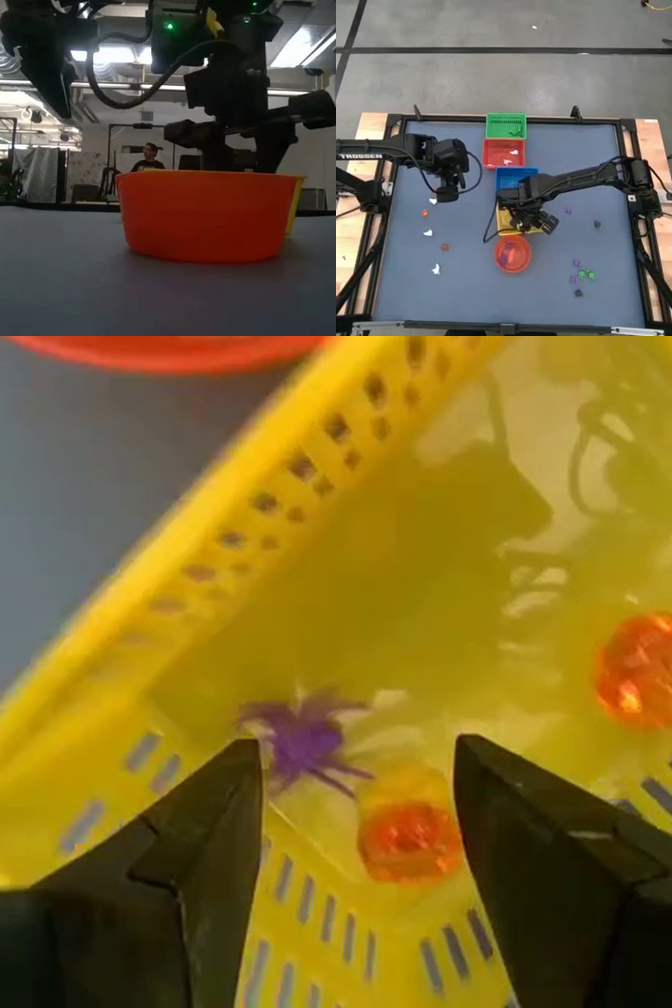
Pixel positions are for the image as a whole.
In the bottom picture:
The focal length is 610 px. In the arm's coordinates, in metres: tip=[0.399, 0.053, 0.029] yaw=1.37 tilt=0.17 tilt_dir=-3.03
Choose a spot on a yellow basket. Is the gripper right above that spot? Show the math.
Yellow basket: at (168, 740)
Spot straight below the gripper: (347, 731)
Error right in the picture ≈ -0.040 m
Error up in the picture ≈ -0.002 m
Picture right, in the arm's axes = (cos(yaw), sin(yaw)) = (cos(1.37), sin(1.37)) = (0.199, 0.980)
Picture up, in the arm's axes = (-sin(yaw), cos(yaw)) = (-0.980, 0.199)
Move = error right * picture right + error up * picture up = -0.040 * (0.199, 0.980) + (-0.002) * (-0.980, 0.199) = (-0.006, -0.040) m
Goal = tip + move = (0.399, 0.053) + (-0.006, -0.040) = (0.393, 0.013) m
Distance to move = sqrt((-0.006)^2 + (-0.040)^2) = 0.040 m
Lined up (within 0.02 m)? 0.040 >= 0.02, so no
